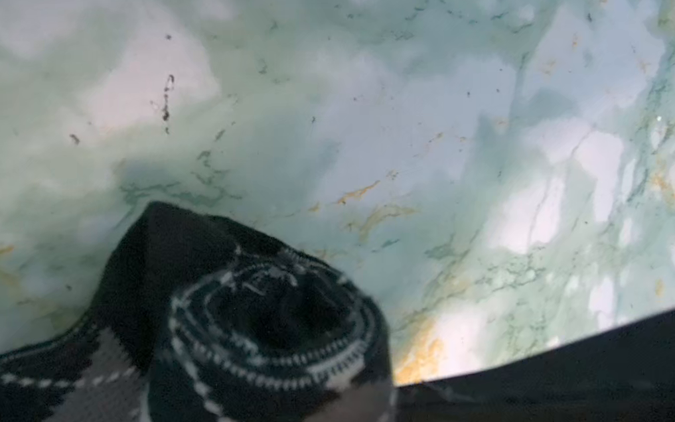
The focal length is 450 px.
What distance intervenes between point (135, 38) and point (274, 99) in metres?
0.042

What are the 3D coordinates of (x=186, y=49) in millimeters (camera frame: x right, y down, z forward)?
(-42, -41, 117)

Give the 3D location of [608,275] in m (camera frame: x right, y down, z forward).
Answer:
(0.119, 0.028, 0.231)

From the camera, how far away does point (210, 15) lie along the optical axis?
122 mm

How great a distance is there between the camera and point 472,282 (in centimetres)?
17.5

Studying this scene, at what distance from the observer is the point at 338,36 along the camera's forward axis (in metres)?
0.149

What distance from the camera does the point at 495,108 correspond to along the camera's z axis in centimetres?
19.4

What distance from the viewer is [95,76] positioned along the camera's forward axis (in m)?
0.101

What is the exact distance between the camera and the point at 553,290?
204 millimetres

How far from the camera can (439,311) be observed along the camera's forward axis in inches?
6.46

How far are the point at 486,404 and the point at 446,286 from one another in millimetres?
82

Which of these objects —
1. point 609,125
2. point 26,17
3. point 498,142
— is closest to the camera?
point 26,17

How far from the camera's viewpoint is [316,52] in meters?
0.144

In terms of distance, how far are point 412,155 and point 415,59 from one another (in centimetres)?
3.3

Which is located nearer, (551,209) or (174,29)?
(174,29)

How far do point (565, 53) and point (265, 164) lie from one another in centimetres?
16.6

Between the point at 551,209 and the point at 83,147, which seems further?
the point at 551,209

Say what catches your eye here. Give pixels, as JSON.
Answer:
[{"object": "socks", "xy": [270, 369]}]
